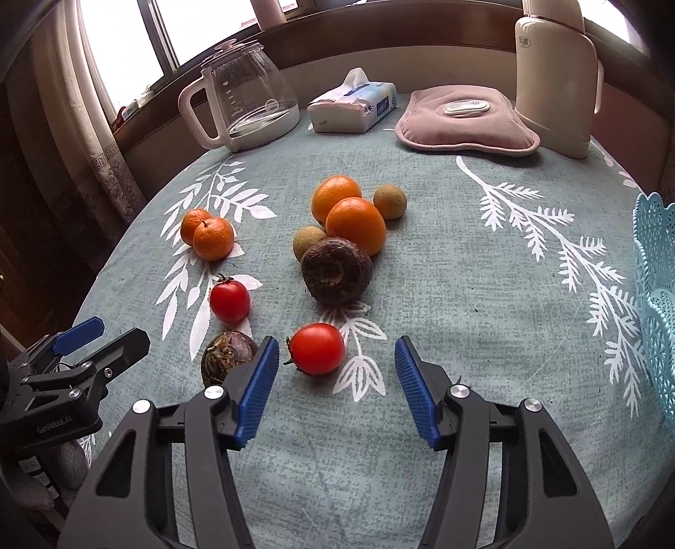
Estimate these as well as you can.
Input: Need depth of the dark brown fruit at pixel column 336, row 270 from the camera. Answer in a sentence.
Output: The dark brown fruit at pixel column 336, row 270 has a depth from the camera of 14.7 centimetres.
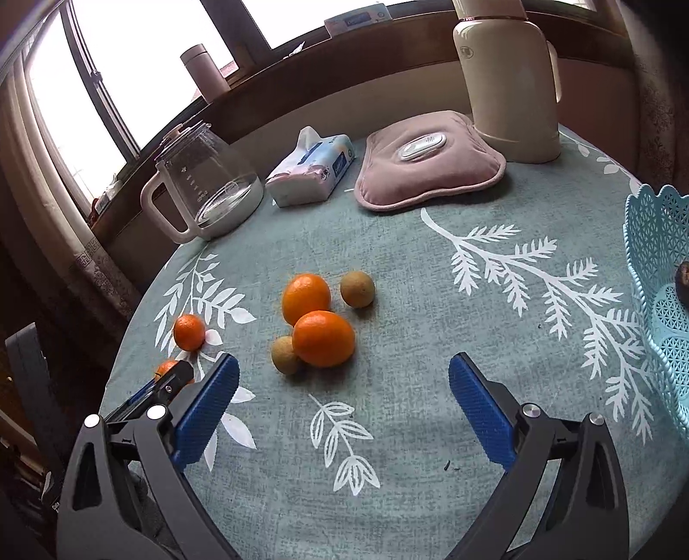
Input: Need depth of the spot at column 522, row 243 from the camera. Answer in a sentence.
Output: The spot at column 522, row 243 has a depth from the camera of 17.3 centimetres.
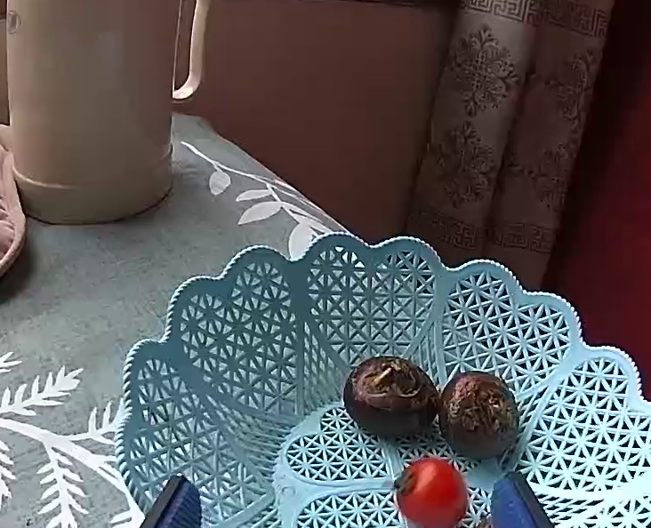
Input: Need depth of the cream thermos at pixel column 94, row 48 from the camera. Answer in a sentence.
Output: The cream thermos at pixel column 94, row 48 has a depth from the camera of 30.1 centimetres.
